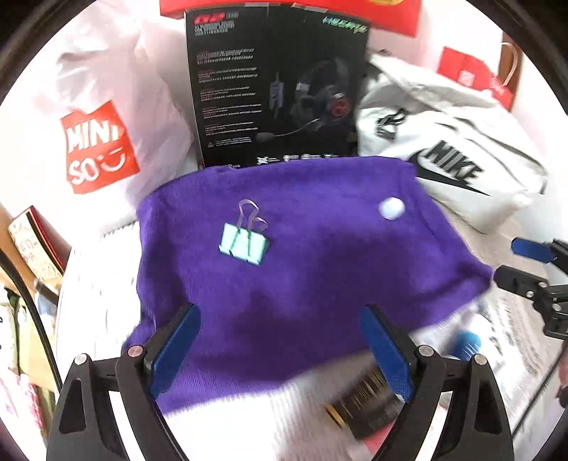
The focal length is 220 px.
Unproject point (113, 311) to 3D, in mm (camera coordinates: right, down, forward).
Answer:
(-173, 68, 169)

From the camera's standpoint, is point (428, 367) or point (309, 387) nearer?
point (428, 367)

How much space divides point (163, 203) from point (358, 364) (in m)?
0.249

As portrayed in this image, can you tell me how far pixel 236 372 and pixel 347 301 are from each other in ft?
0.368

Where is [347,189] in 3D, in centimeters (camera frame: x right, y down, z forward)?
(8.7, -7.4, 26.7)

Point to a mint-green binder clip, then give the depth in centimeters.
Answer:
(242,244), 20.1 centimeters

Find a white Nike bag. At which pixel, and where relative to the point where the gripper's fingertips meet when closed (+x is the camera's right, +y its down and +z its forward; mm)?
(444,155), offset (229, -162, 91)

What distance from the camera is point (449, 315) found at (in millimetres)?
170

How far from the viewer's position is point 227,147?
10.02 inches

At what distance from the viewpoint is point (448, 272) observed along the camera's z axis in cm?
19.6

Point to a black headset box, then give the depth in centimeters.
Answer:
(277, 88), 20.4 centimeters

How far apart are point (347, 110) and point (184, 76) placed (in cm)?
21.1

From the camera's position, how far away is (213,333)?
163mm

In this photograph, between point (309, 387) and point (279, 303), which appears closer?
point (309, 387)

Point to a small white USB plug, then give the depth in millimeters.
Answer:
(392, 207), 234 millimeters

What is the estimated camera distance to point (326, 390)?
142 mm

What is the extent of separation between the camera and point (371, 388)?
134mm

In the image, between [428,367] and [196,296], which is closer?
[428,367]

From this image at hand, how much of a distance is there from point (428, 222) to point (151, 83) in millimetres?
340

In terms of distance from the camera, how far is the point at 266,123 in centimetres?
24.0

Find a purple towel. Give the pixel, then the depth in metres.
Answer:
[301,255], 0.210 metres

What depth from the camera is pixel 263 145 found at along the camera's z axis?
264 mm

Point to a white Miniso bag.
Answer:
[95, 142]
